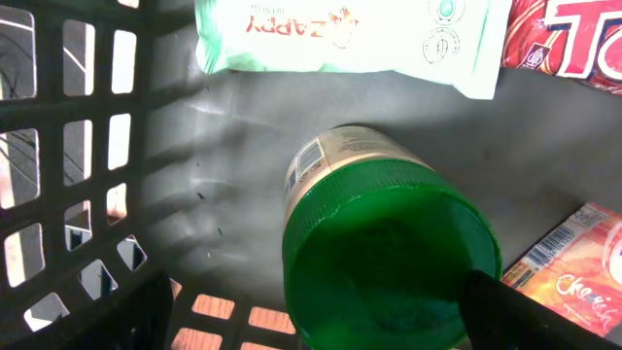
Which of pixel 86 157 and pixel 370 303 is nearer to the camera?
pixel 370 303

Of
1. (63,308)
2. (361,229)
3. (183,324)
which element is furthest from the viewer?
(183,324)

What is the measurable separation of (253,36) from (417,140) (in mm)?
95

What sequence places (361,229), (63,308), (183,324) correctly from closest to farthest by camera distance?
(361,229) → (63,308) → (183,324)

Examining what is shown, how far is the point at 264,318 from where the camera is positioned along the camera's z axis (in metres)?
0.172

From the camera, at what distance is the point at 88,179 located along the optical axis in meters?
0.129

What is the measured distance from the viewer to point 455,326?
0.310ft

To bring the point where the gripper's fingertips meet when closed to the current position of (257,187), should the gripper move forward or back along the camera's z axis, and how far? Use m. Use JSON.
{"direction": "forward", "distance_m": 0.081}

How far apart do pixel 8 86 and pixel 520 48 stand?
246mm

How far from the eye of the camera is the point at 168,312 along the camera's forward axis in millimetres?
96

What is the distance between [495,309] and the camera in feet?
0.252

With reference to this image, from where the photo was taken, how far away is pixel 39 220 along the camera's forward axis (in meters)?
0.111

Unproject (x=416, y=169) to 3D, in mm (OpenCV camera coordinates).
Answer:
(30, -2, 92)

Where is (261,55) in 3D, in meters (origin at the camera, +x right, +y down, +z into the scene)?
(-0.022, -0.051, 0.134)

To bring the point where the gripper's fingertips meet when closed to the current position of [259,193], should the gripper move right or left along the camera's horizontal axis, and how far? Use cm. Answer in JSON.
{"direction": "left", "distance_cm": 2.9}

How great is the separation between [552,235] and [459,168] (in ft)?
0.213

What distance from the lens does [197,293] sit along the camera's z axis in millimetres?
174

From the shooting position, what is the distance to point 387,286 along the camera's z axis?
0.294ft

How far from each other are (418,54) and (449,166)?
2.64 inches

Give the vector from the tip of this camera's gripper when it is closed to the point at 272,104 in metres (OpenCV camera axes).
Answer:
(-0.020, -0.070, 0.067)

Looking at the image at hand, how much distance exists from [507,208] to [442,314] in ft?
0.362

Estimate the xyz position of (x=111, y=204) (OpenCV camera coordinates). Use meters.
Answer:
(-0.097, 0.014, 0.150)

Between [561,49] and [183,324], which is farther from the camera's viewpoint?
[183,324]

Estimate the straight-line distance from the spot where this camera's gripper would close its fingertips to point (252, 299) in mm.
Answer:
99

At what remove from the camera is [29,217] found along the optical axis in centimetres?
10.7

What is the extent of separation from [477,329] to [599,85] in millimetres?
130

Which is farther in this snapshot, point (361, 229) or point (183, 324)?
point (183, 324)
